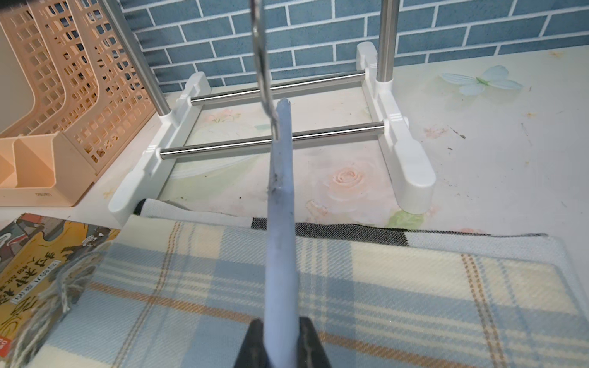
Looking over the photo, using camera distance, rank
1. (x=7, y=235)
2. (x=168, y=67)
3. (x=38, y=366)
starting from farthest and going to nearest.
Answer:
(x=168, y=67) → (x=7, y=235) → (x=38, y=366)

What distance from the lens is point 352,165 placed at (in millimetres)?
382

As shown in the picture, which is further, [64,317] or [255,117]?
[255,117]

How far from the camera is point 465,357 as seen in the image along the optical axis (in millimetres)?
195

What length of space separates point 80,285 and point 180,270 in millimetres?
109

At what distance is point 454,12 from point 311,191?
0.445 meters

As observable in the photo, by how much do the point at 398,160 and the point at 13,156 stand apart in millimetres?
572

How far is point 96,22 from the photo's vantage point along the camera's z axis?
44.7 centimetres

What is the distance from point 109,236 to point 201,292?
184 mm

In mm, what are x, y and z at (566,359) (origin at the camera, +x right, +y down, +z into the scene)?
(178, 107, 187)

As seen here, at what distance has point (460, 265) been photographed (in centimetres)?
23.3

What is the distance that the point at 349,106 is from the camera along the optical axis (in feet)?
1.600

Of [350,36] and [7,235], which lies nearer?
[7,235]

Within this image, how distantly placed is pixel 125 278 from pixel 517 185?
0.450 m

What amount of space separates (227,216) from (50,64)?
0.525 meters

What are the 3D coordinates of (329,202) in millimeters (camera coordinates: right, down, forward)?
(44, 22, 342)

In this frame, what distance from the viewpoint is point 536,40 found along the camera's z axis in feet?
1.762

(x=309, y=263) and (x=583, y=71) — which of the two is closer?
(x=309, y=263)

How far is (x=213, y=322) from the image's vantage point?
23.1cm

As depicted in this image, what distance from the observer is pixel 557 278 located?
0.218 m

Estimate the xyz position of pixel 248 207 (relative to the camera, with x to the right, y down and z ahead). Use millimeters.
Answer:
(-64, 31, 352)

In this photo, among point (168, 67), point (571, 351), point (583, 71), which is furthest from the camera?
point (168, 67)

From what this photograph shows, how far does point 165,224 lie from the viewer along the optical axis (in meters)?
0.296
